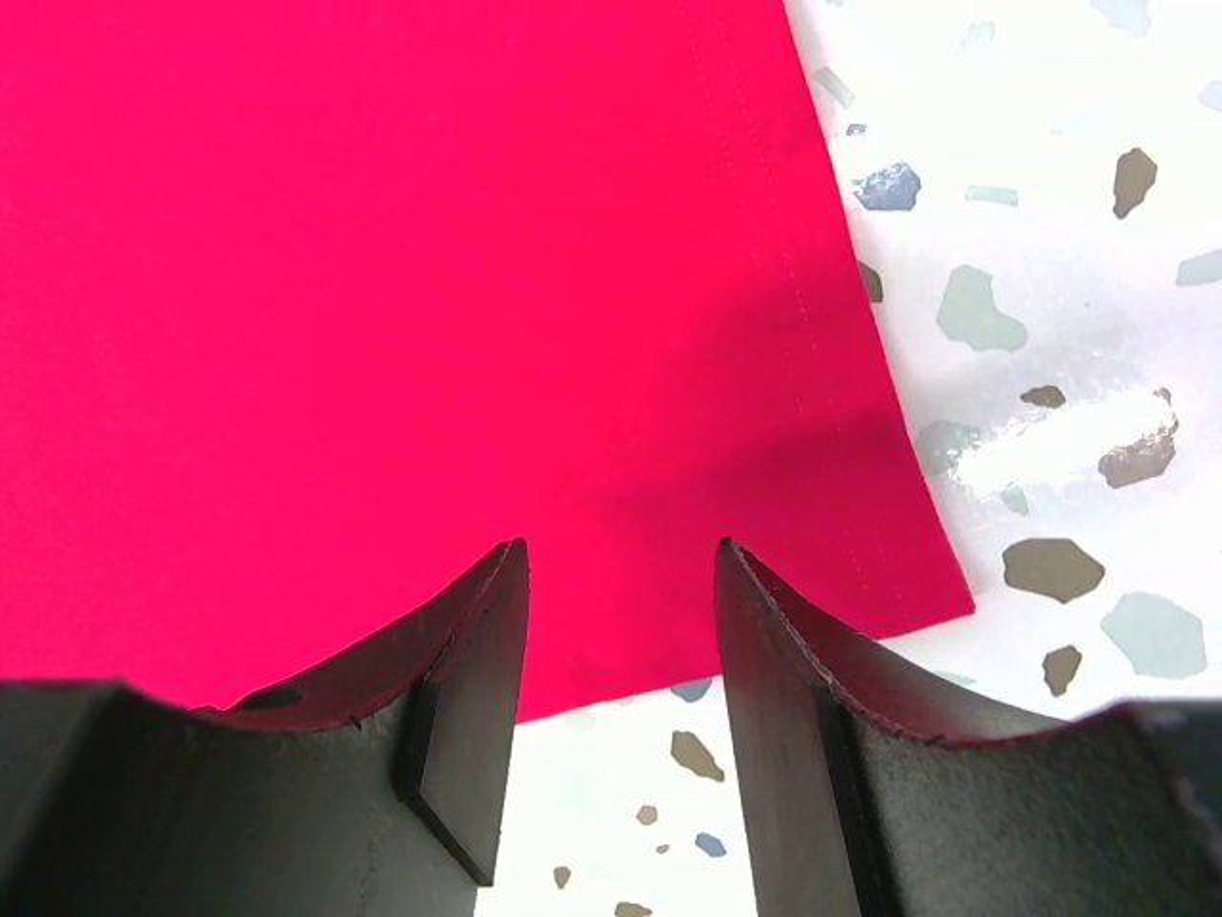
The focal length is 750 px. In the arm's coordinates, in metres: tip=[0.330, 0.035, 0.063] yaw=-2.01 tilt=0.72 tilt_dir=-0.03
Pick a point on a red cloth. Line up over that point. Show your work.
Red cloth: pixel (384, 291)
Where the gripper would land: (686, 497)
Error right in the picture ≈ -0.086 m
Error up in the picture ≈ 0.054 m
Picture right, in the arm's axes = (cos(yaw), sin(yaw)) = (cos(-2.01), sin(-2.01)) = (-0.425, -0.905)
Picture up, in the arm's axes = (-sin(yaw), cos(yaw)) = (0.905, -0.425)
Move = error right * picture right + error up * picture up = -0.086 * (-0.425, -0.905) + 0.054 * (0.905, -0.425) = (0.085, 0.055) m
New position = tip + move = (0.330, 0.035) + (0.085, 0.055) = (0.415, 0.090) m
Distance to move = sqrt(0.085^2 + 0.055^2) = 0.101 m
Lined up already (within 0.02 m)? 0.101 >= 0.02, so no
